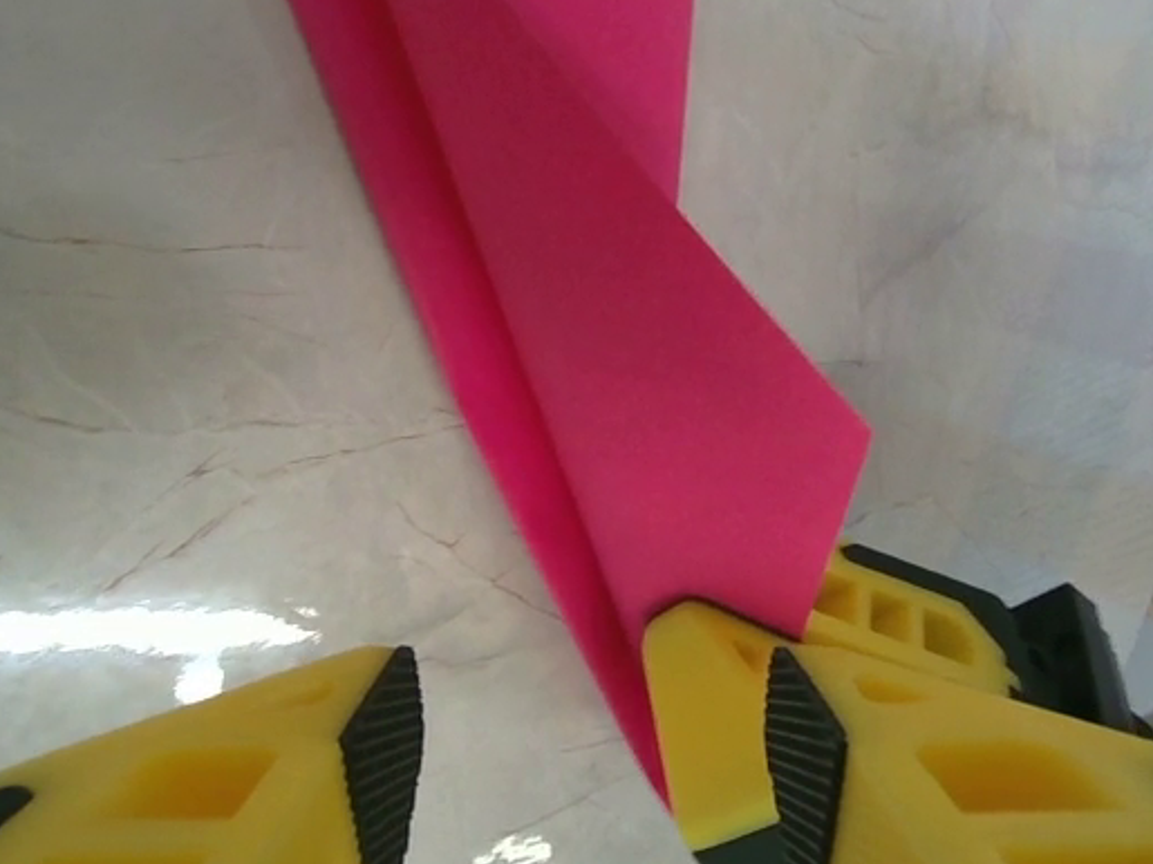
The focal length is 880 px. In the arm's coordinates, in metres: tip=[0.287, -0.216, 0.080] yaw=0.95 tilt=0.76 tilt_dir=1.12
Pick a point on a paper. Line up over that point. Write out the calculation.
Paper: at (675, 457)
Where the gripper would land: (311, 490)
Offset right in the picture ≈ 0.043 m
Offset up in the picture ≈ 0.003 m
Picture right, in the arm's axes = (cos(yaw), sin(yaw)) = (cos(0.95), sin(0.95)) = (0.582, 0.813)
Picture up, in the arm's axes = (-sin(yaw), cos(yaw)) = (-0.813, 0.582)
Move = offset right * picture right + offset up * picture up = 0.043 * (0.582, 0.813) + 0.003 * (-0.813, 0.582) = (0.023, 0.037) m
New position = tip + move = (0.287, -0.216) + (0.023, 0.037) = (0.310, -0.179) m
Length of the move = sqrt(0.023^2 + 0.037^2) = 0.044 m
Lined up before the move (within 0.02 m)? 0.044 >= 0.02, so no
